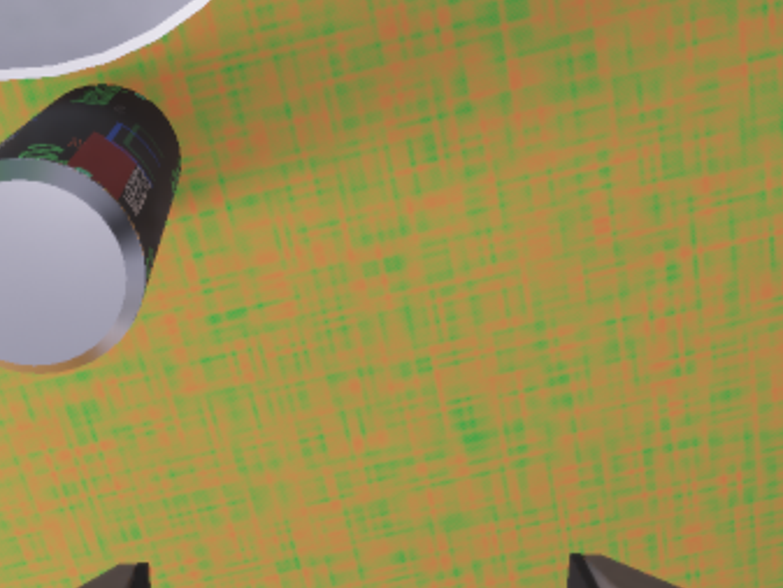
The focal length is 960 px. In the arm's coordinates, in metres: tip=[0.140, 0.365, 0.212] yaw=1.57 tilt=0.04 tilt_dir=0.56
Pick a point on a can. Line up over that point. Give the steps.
Can: pixel (52, 233)
Where the gripper would land: (295, 211)
Error right in the picture ≈ -0.061 m
Error up in the picture ≈ 0.032 m (as if seen from straight overhead; perspective puts the point's pixel below the landing spot)
Picture right, in the arm's axes = (cos(yaw), sin(yaw)) = (cos(1.57), sin(1.57)) = (0.001, 1.000)
Picture up, in the arm's axes = (-sin(yaw), cos(yaw)) = (-1.000, 0.001)
Move = error right × picture right + error up × picture up = -0.061 × (0.001, 1.000) + 0.032 × (-1.000, 0.001) = (-0.032, -0.061) m
New position = tip + move = (0.140, 0.365) + (-0.032, -0.061) = (0.108, 0.304) m
Distance to move = √((-0.032)² + (-0.061)²) = 0.069 m
Lined up before moving (within 0.02 m)? 0.069 ≥ 0.02, so no
